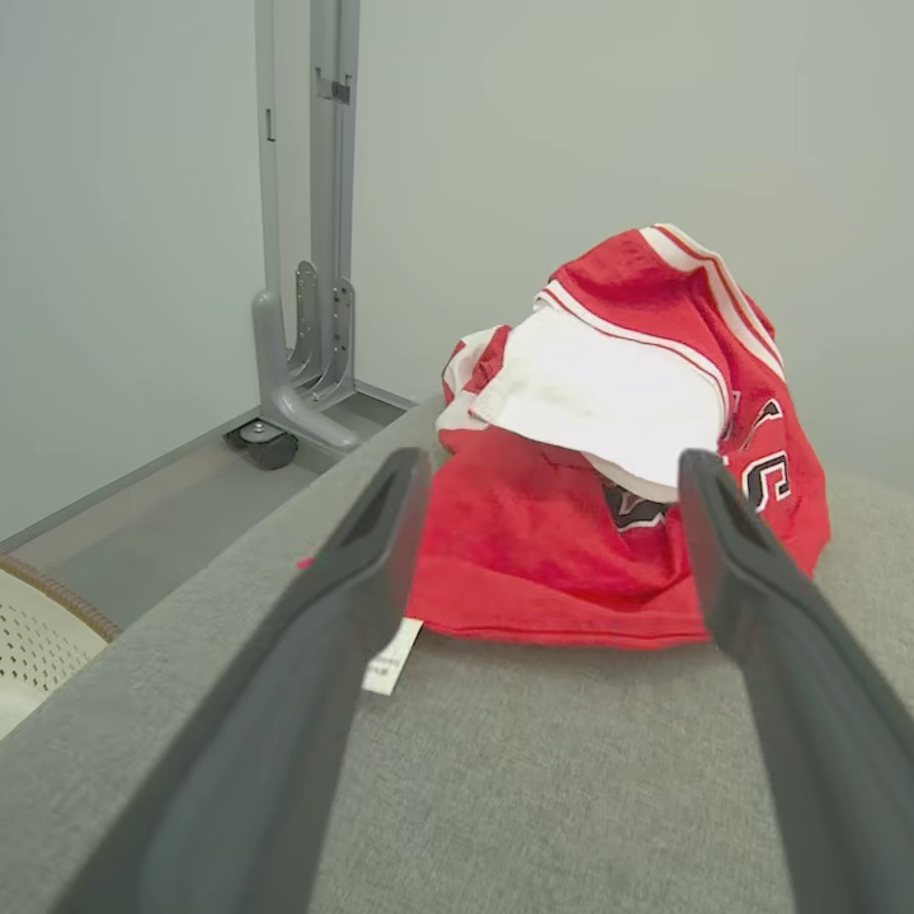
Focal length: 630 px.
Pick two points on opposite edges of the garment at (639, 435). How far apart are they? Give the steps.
Real span ≈ 20.0 cm
Opposite edges: (439, 425), (809, 445)
Span in pixels = sqrt((809 - 439)^2 + (445 - 425)^2) = 371 px
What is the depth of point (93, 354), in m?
0.587
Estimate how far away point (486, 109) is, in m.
0.656
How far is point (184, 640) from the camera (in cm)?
24.0
